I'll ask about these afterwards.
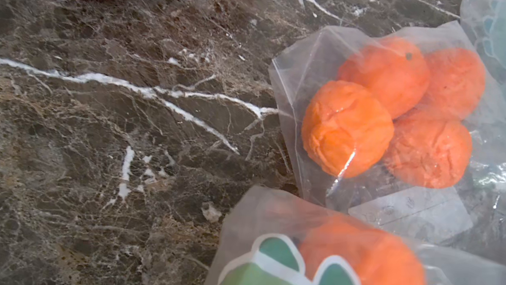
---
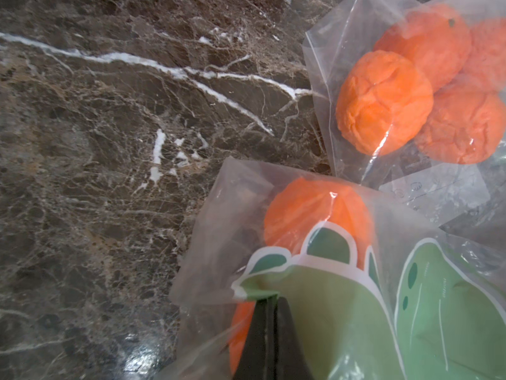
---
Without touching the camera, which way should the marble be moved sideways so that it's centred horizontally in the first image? Right
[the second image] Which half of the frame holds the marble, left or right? Left
